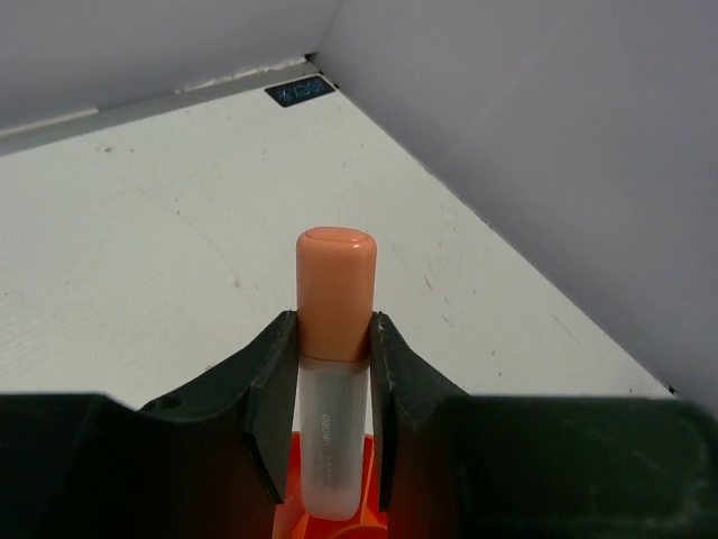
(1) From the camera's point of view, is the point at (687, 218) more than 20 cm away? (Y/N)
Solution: Y
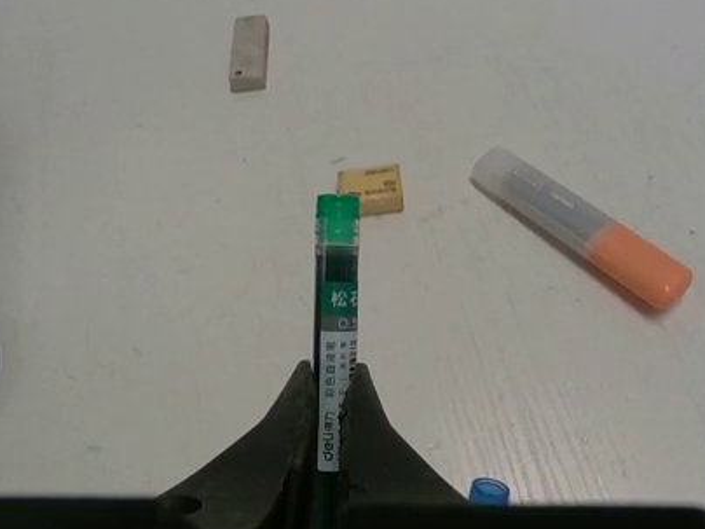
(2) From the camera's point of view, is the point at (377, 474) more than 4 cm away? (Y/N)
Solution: Y
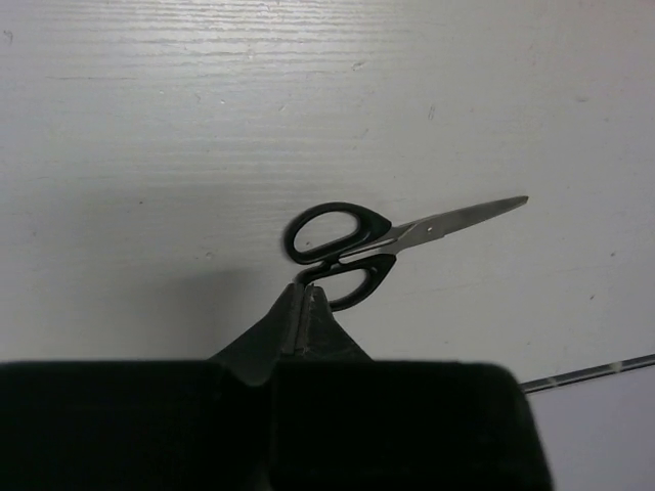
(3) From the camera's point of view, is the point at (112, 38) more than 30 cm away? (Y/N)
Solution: N
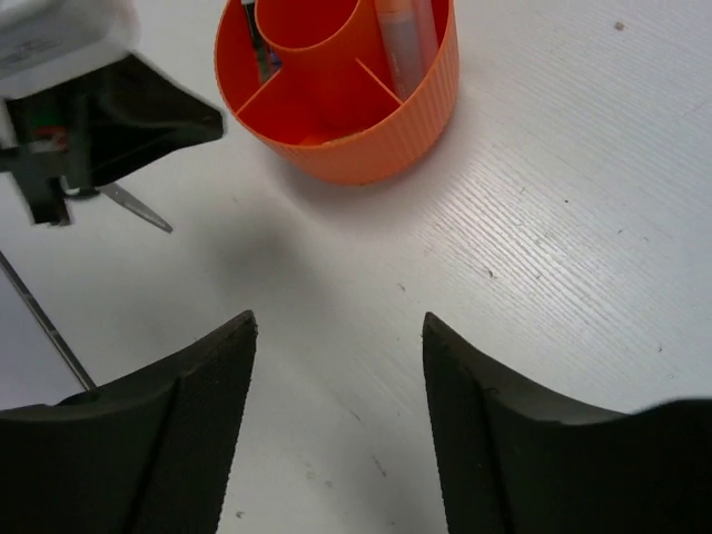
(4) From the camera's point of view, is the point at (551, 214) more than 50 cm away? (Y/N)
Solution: N
